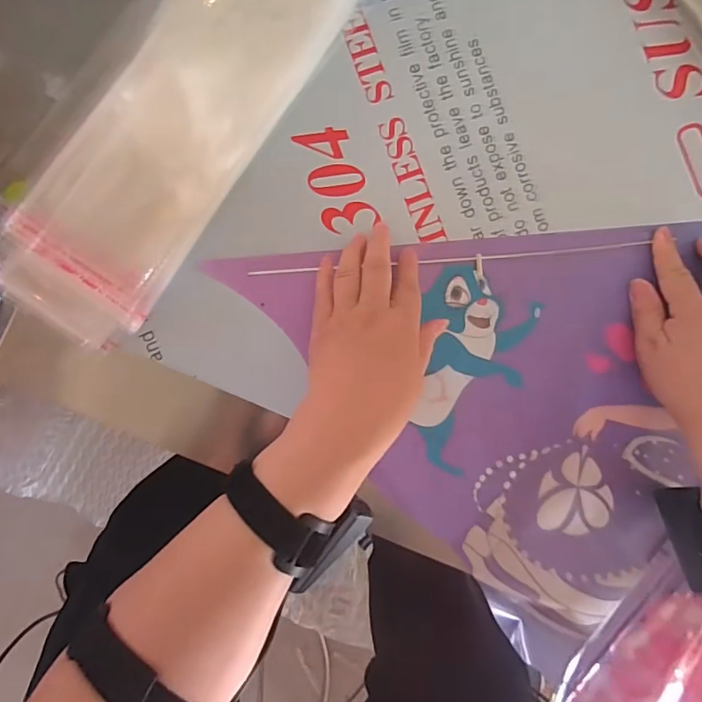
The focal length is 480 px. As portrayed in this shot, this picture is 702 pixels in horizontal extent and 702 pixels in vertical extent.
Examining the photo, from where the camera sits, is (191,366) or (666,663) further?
(666,663)

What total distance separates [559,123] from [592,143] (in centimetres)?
3.4

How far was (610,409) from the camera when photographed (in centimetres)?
42.0

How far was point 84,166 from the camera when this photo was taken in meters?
0.33

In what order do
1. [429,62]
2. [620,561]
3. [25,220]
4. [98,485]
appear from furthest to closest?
[98,485] → [620,561] → [429,62] → [25,220]

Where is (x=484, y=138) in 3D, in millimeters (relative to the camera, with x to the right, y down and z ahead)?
(110, -179, 392)

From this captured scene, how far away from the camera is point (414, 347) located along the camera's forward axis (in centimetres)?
33.4

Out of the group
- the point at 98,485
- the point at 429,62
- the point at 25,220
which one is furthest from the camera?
the point at 98,485

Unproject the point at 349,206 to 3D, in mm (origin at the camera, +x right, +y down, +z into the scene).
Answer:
(-2, -118, 376)

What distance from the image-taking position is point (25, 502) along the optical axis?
74.3cm

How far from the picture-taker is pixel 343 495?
0.987 feet

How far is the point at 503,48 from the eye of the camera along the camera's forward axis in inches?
15.35

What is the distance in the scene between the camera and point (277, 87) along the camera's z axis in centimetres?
35.8

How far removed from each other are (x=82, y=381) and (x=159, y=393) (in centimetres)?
12.1

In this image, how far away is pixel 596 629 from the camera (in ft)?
1.38

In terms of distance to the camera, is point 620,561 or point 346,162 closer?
point 346,162

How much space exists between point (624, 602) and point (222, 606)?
32.8 cm

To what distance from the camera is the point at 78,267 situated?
1.095ft

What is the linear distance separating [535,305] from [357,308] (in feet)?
0.55

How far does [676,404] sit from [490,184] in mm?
214

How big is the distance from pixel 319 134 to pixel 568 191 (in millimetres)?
214

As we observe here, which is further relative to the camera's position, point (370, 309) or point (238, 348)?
point (238, 348)

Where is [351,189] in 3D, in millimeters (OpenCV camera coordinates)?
(0, -132, 377)
